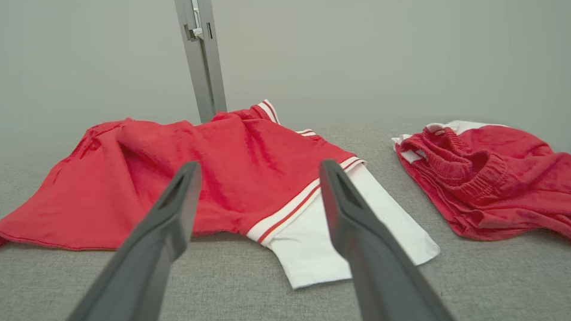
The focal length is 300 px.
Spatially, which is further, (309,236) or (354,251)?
(309,236)

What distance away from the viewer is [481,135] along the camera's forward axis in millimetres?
346

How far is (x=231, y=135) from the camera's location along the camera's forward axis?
0.371m

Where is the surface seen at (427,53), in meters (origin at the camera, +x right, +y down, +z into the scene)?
(0.325, -0.247, 0.707)

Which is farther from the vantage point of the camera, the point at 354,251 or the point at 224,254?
the point at 224,254

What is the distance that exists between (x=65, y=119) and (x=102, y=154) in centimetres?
53.5

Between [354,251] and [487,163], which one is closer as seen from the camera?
[354,251]

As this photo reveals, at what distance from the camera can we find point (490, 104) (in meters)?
0.780

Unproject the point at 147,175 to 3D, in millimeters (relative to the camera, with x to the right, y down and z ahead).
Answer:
(-159, 18, 325)

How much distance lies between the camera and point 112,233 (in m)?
0.260

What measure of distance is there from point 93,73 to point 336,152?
0.674 m

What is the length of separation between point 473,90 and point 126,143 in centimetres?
78.5

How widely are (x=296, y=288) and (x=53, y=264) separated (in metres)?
0.211

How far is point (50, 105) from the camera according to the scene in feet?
2.383

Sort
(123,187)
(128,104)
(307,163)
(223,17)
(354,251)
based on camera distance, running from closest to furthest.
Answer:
1. (354,251)
2. (123,187)
3. (307,163)
4. (223,17)
5. (128,104)

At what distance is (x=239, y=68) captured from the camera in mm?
703

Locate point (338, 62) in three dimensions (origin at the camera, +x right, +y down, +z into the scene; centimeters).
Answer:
(12.4, -23.2, 70.7)

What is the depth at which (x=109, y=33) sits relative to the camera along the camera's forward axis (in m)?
0.642

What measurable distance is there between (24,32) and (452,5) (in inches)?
39.29

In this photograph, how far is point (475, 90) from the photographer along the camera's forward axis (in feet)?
2.492

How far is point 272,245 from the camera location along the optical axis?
9.69 inches

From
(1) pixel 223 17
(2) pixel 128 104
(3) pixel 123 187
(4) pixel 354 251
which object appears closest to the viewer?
(4) pixel 354 251

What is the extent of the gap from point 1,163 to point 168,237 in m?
0.518
